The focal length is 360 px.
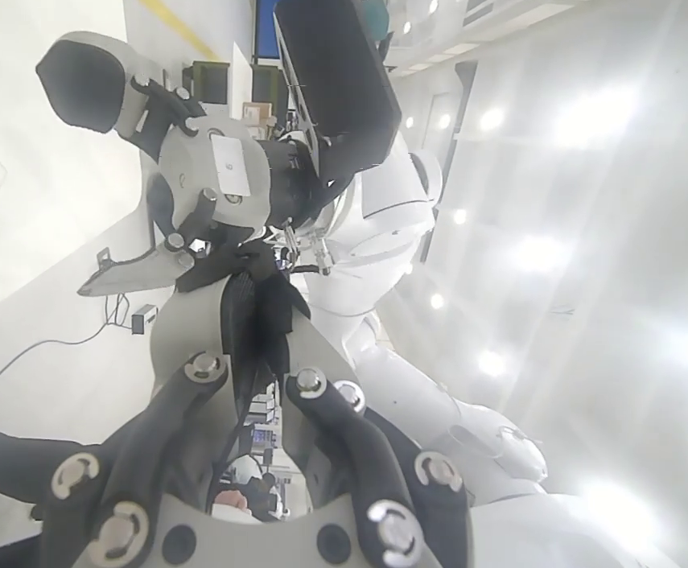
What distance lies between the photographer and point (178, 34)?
231.9 centimetres

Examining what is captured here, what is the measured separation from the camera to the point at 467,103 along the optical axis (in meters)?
6.094

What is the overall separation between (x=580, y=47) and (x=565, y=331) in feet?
10.888

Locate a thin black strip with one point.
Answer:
(245,389)

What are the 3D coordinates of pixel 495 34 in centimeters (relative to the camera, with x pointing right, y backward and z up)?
(194.0, -555.4, 340.9)

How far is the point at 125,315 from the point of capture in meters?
1.792

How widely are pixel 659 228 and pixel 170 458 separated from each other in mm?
5214

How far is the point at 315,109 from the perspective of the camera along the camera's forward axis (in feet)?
0.434

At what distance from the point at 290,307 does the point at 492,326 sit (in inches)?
222.70

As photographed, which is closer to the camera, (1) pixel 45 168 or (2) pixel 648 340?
(1) pixel 45 168

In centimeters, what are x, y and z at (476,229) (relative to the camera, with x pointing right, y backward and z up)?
(179.4, -576.9, 78.1)

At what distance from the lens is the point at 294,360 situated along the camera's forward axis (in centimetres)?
9.9

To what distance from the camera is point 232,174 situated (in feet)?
0.659

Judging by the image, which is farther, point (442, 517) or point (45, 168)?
point (45, 168)

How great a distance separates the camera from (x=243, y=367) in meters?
0.109

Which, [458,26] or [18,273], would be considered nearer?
[18,273]

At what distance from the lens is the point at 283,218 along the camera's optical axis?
0.232m

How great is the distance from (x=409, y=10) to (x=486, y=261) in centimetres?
405.9
